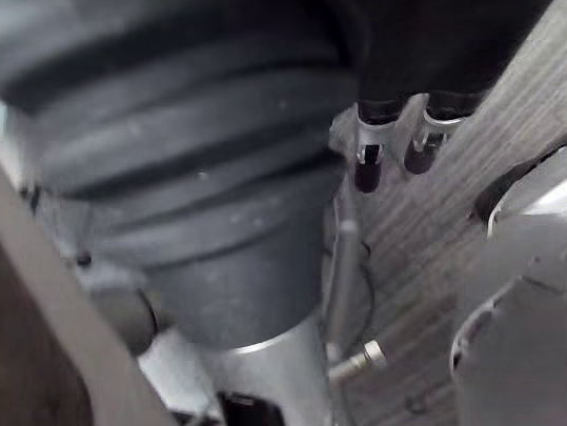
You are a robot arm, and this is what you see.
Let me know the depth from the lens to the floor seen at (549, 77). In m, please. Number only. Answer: 0.49
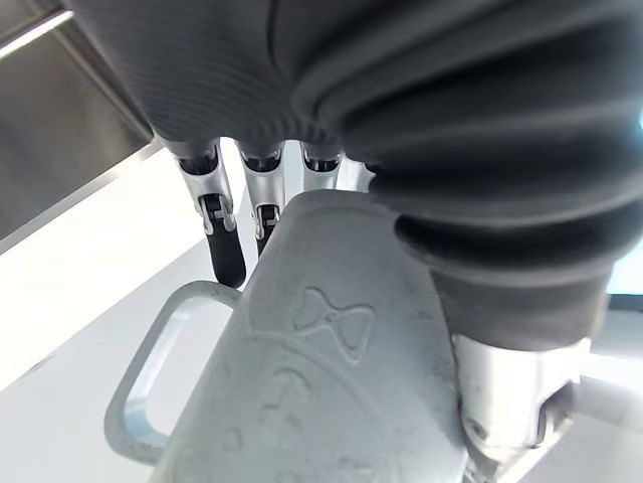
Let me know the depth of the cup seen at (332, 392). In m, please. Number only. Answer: 0.07
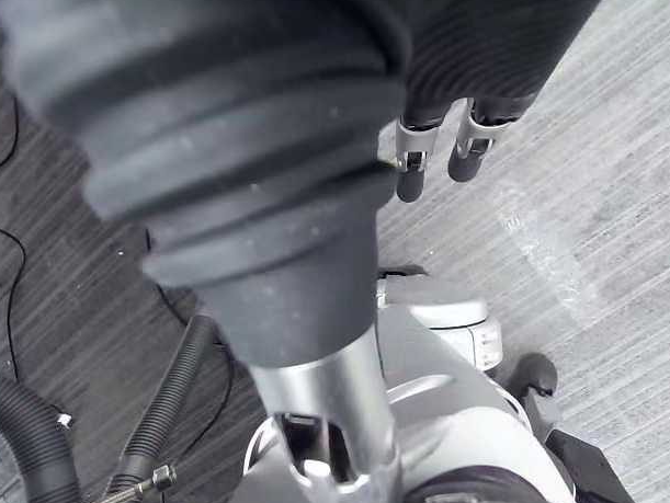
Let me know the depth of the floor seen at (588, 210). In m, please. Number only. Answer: 0.57
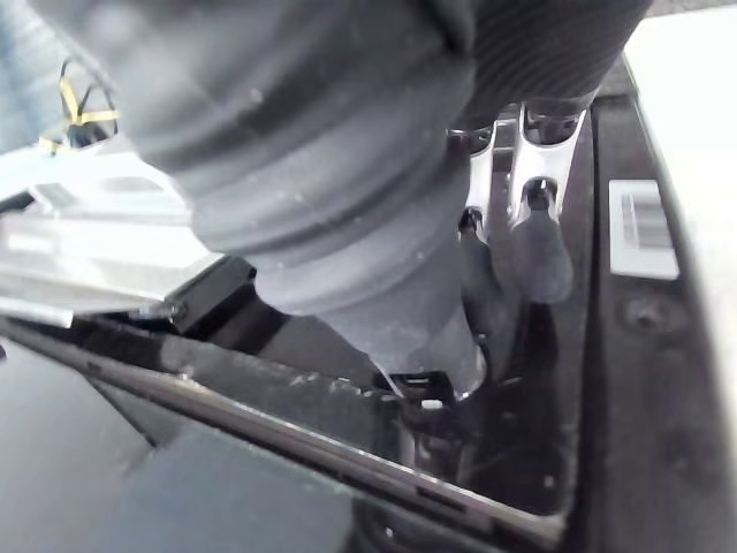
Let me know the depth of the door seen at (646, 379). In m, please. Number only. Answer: 0.07
